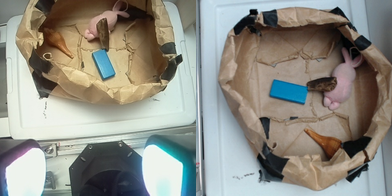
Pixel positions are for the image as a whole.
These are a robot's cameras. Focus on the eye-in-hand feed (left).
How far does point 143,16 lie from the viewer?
0.962 feet

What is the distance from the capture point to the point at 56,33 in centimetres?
29.5

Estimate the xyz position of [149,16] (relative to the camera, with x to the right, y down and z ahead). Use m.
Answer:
(0.112, -0.177, 0.287)

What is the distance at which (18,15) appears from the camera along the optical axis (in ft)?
1.037

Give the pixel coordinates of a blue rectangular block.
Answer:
(103,64)

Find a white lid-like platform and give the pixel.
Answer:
(88, 118)

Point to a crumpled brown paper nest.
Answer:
(88, 87)

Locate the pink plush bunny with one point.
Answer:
(95, 24)

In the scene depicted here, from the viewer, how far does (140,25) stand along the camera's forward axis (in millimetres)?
300

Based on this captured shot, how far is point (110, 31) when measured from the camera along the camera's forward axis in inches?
11.98

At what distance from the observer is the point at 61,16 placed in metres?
0.304

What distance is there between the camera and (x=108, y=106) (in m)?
0.302

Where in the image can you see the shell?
(58, 41)

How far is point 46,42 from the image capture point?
300 mm

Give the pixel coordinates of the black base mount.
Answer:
(104, 169)
